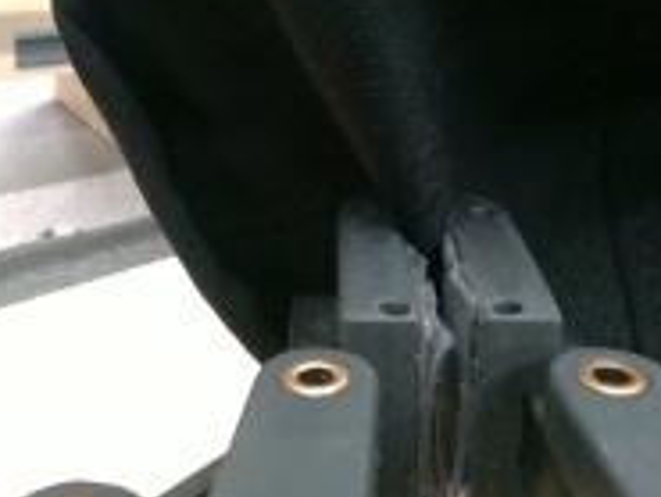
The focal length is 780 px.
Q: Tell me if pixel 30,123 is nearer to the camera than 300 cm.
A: yes
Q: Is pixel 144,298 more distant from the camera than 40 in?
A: no
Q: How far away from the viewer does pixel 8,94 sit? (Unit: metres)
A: That's 2.121 m.
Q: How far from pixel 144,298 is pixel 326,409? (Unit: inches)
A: Roughly 18.4 in.
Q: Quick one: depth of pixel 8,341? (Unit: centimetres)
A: Depth: 46.4 cm.
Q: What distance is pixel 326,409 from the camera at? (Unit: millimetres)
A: About 72 mm from the camera.
